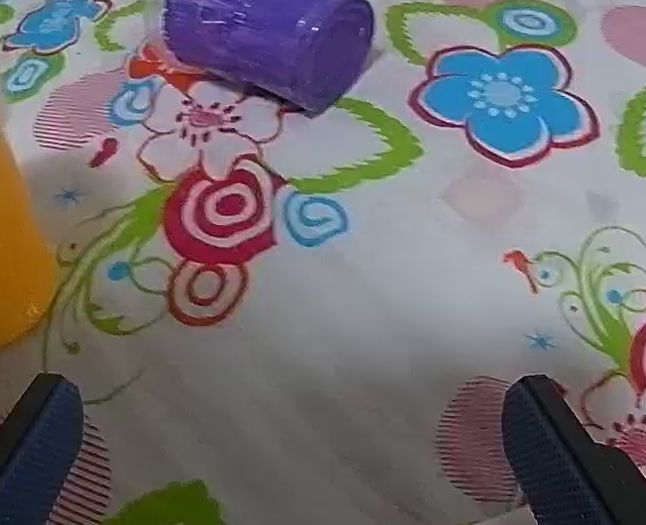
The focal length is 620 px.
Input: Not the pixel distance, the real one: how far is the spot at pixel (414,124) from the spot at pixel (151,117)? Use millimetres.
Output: ~119 millimetres
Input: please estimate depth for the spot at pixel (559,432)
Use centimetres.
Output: Its depth is about 10 centimetres.
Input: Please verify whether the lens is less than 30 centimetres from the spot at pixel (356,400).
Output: yes
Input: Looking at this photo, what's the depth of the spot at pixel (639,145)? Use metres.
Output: Around 0.22 metres.
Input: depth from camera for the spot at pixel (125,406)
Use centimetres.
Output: 18 centimetres.
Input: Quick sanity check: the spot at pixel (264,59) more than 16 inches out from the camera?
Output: no
